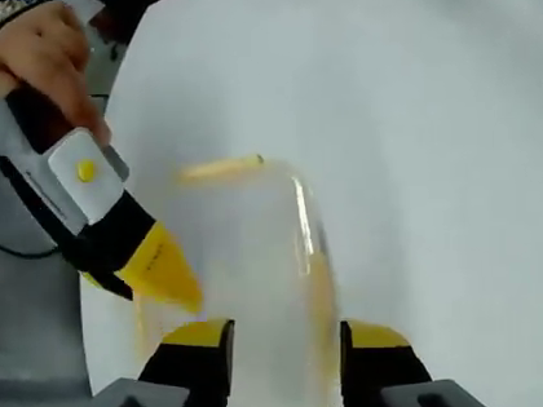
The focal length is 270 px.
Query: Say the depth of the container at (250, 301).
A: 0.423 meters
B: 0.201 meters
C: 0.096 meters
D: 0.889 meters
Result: B
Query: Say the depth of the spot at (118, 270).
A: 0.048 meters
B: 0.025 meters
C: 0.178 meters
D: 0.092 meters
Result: D
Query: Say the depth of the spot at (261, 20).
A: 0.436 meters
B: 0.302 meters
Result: B
